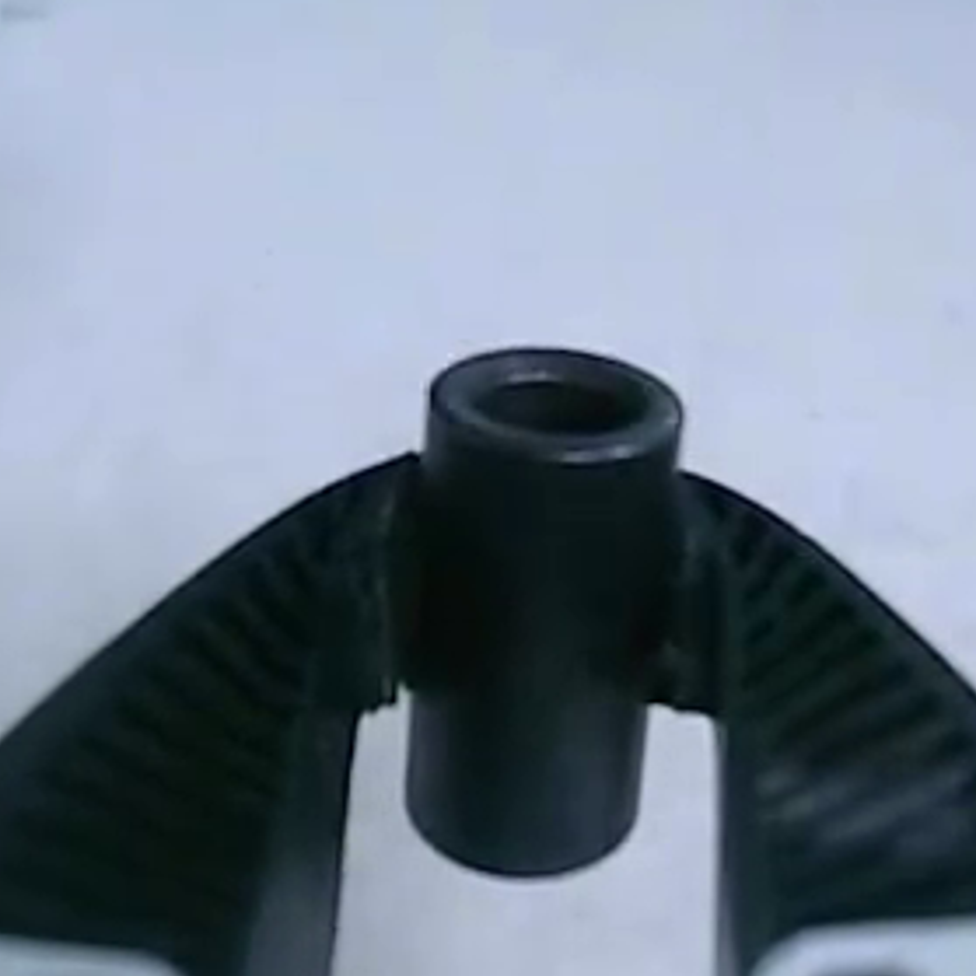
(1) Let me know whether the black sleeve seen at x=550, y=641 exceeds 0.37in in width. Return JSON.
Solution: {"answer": true}
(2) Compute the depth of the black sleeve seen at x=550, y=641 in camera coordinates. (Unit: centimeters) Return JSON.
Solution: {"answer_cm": 11.7}
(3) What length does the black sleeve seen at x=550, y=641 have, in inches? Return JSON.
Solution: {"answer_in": 1.6}
